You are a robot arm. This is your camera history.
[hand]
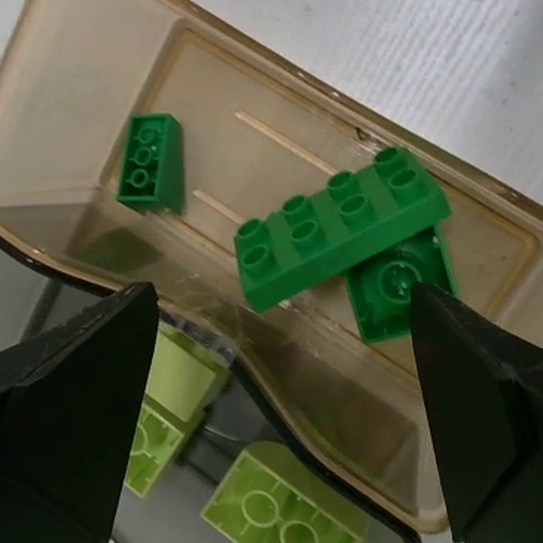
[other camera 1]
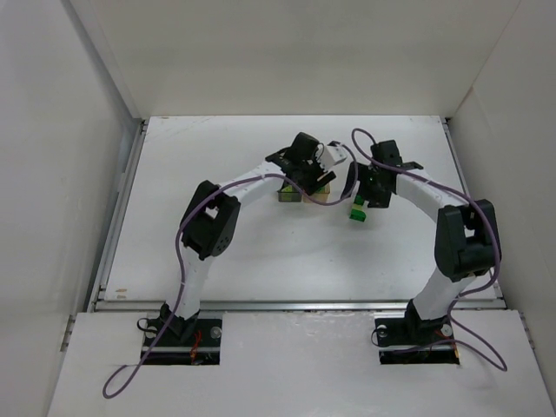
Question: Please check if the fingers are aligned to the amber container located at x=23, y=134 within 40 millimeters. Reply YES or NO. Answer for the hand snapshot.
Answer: NO

